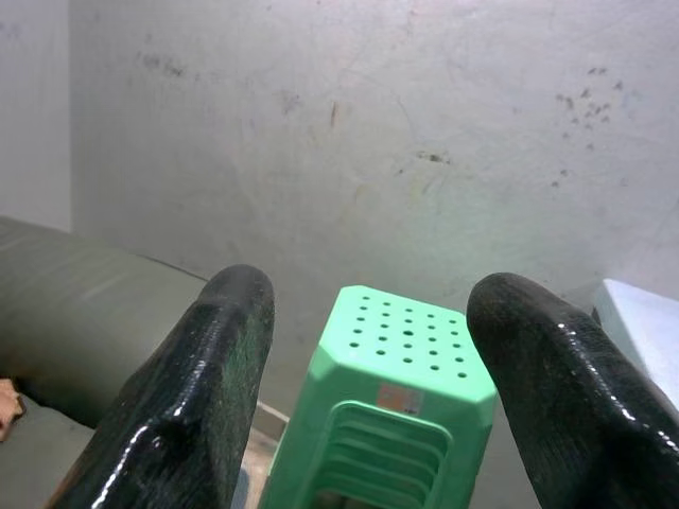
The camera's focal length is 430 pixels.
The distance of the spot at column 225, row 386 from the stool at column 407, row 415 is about 0.581 m.
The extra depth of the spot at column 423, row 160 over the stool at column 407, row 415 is 0.243 m.
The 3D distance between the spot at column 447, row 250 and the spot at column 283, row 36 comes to 0.550 m.
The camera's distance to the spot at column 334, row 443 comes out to 0.629 m.
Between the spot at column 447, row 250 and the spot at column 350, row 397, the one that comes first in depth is the spot at column 350, row 397.
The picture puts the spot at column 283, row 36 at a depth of 0.878 m.
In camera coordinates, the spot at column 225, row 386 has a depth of 0.064 m.
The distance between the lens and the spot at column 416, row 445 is 0.609 m.
